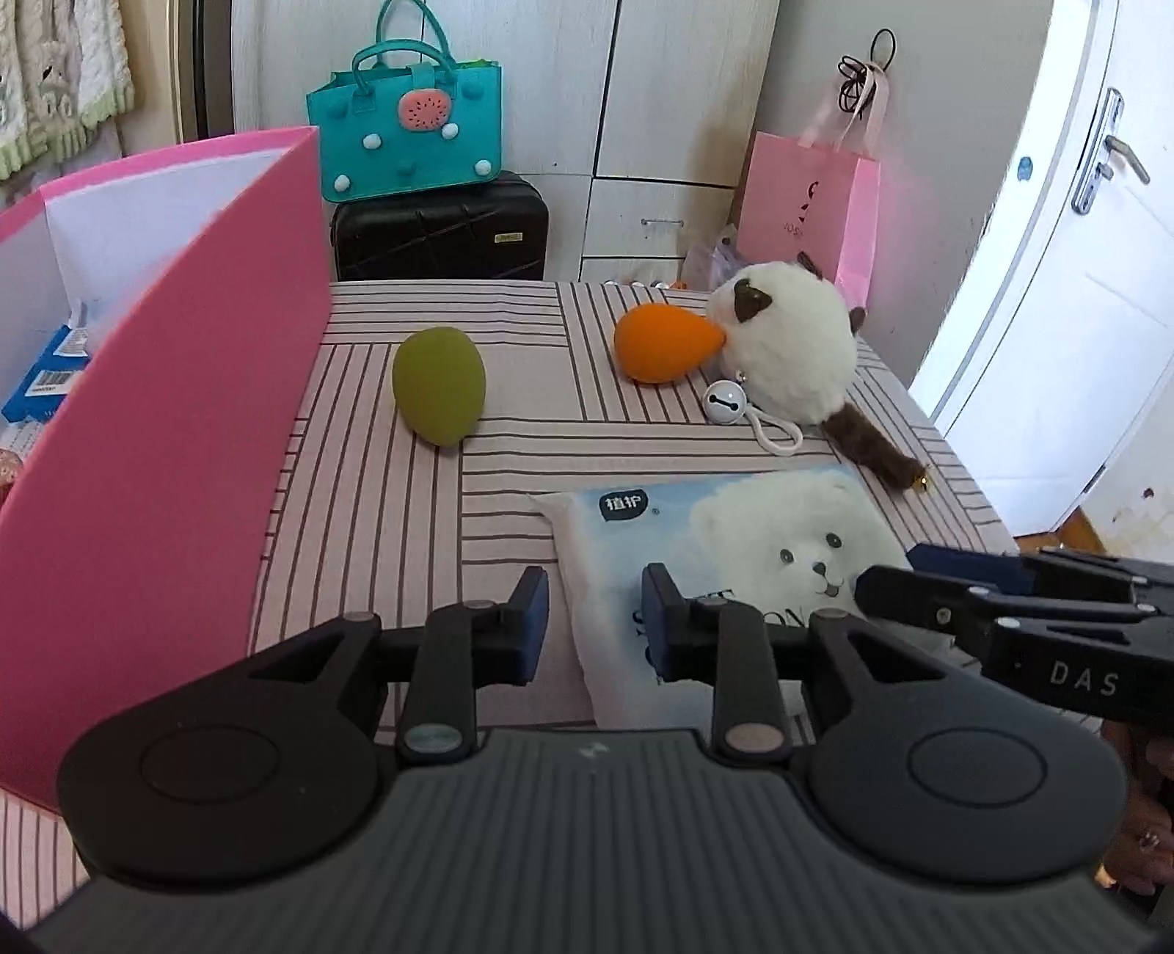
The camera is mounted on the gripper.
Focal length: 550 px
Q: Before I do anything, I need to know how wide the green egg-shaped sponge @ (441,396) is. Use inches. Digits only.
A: 1.5
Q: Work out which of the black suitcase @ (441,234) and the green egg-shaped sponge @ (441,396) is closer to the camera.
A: green egg-shaped sponge
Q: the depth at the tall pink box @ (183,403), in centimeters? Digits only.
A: 11.0
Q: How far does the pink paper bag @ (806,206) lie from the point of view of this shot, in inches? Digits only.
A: 30.5
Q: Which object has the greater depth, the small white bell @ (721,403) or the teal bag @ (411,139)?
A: teal bag
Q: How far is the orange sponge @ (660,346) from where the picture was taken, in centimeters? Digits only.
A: 24.8
